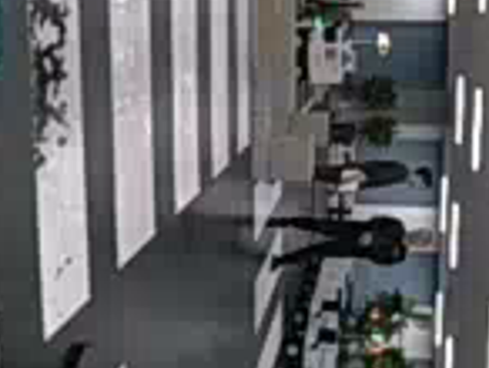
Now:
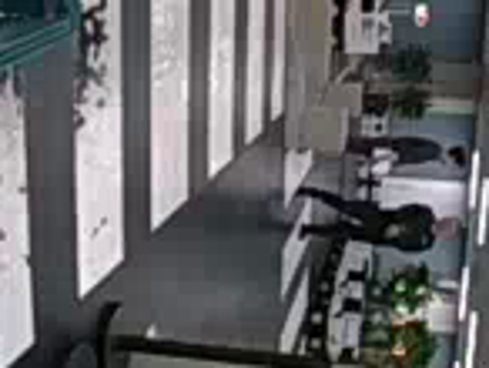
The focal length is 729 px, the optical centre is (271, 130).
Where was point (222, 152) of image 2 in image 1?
[189, 186]
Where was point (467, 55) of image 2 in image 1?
[431, 81]
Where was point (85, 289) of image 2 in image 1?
[50, 330]
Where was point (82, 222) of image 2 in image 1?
[45, 262]
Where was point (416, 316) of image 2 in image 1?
[392, 343]
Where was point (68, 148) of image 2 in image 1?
[29, 188]
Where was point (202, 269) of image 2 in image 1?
[172, 305]
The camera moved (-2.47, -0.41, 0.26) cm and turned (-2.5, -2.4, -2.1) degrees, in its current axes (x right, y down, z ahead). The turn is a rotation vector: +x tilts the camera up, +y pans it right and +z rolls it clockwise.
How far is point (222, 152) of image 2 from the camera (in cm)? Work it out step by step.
Same point in image 1: (189, 186)
Lens distortion: small
Without the rotation = (189, 186) rotated by (2.5, 2.4, 2.1) degrees = (219, 151)
Shift in x = 219 - 222 = -3 px, too small to triangulate
Depth ≈ 443.7 cm
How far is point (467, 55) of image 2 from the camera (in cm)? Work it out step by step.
Same point in image 1: (431, 81)
Lens distortion: small
Without the rotation = (431, 81) rotated by (2.5, 2.4, 2.1) degrees = (466, 55)
Shift in x = 466 - 467 = -1 px, too small to triangulate
Depth ≈ 1288.1 cm
